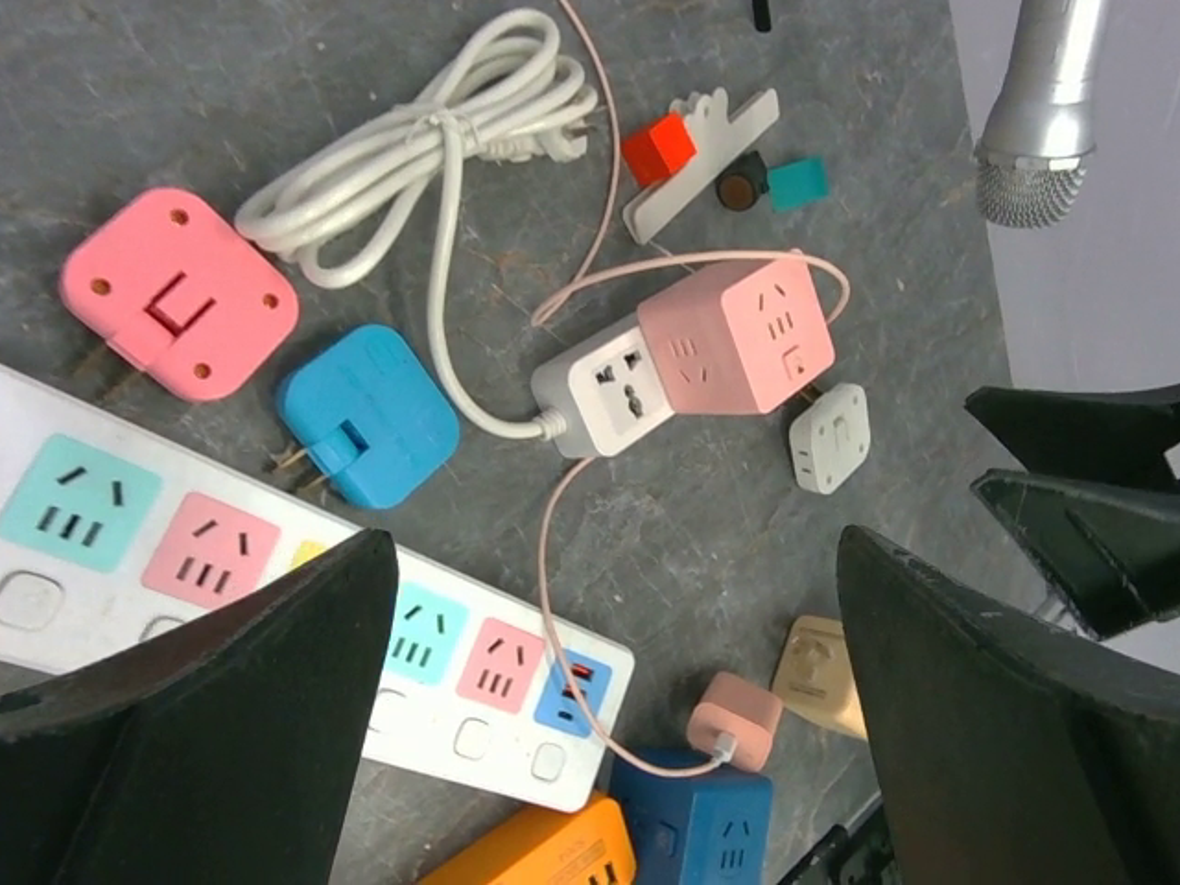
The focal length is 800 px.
Q: Measuring horizontal pixel position from the image's left edge, is the blue plug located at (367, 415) farther from that edge than the white power strip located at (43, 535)?
A: yes
Q: If you listed the objects in the order a Hebrew reader scans a line, which comes last, the white power strip or the blue plug?
A: the white power strip
